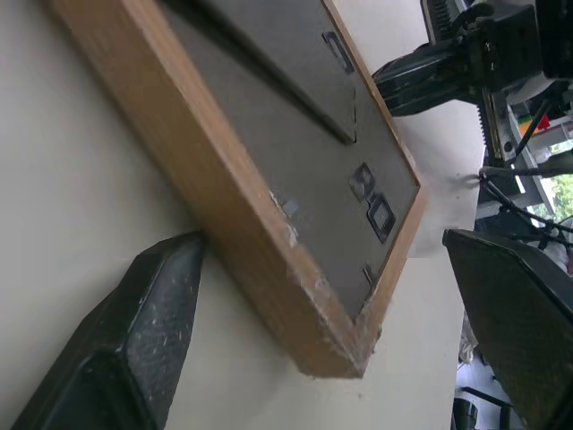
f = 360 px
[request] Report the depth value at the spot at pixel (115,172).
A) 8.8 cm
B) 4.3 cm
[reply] A
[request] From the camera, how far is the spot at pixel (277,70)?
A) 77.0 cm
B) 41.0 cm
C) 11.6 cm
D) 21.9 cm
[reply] C
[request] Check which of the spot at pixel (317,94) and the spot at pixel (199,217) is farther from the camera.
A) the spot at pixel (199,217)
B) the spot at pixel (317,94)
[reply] B
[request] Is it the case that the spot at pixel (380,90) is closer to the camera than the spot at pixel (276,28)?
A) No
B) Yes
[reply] A
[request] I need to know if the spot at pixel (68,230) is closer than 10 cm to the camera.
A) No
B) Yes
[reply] B
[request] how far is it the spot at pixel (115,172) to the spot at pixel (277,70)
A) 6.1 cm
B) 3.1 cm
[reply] A
